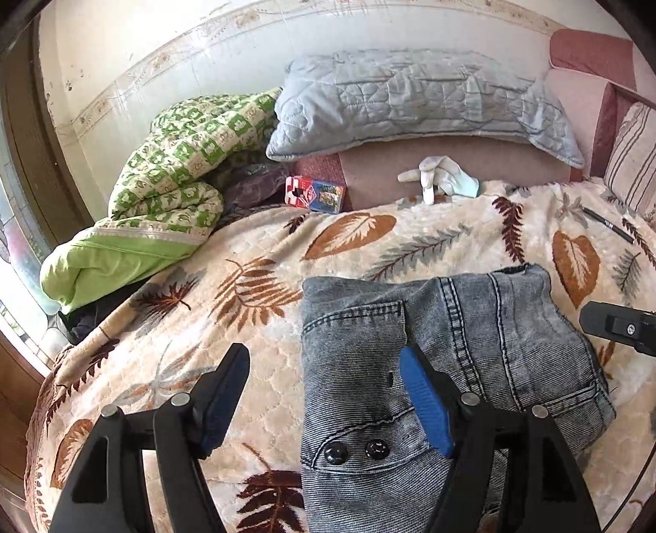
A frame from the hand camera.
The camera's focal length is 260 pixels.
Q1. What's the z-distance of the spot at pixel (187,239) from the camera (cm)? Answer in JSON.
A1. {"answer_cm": 41.2}

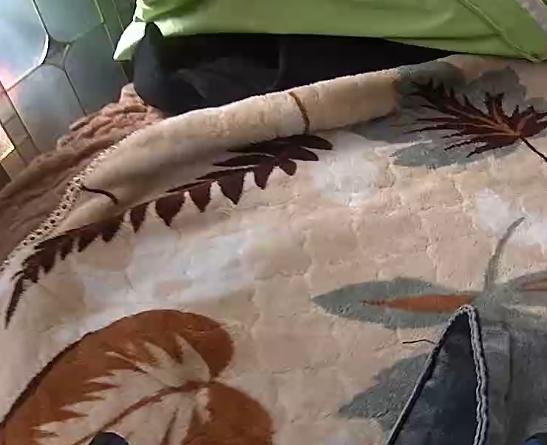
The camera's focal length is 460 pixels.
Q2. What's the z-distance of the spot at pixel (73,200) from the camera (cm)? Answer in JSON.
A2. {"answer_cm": 29.4}

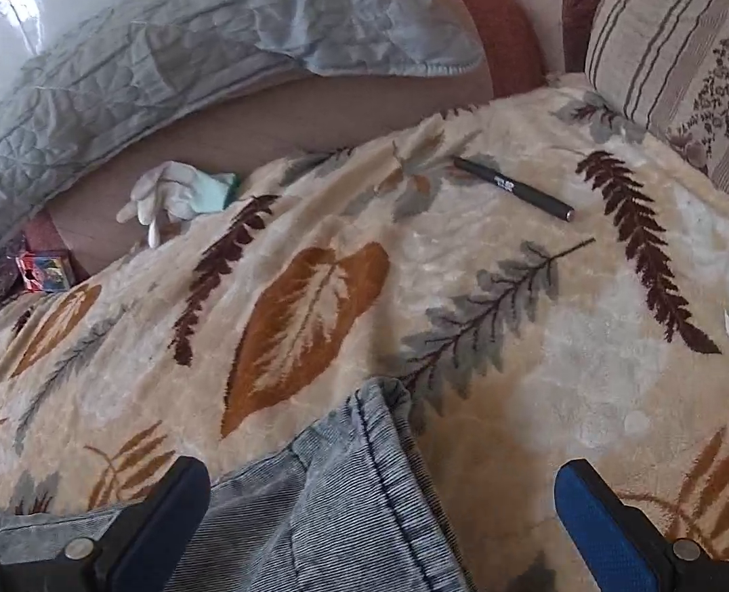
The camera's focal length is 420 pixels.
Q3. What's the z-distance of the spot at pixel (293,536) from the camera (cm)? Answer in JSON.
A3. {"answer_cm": 16.1}

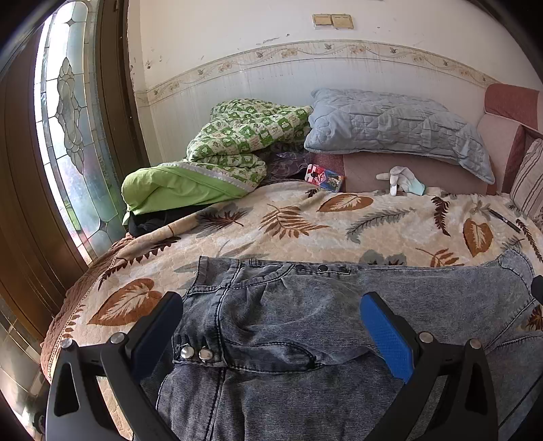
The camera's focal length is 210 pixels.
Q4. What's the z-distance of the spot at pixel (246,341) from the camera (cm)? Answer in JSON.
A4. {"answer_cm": 19.8}

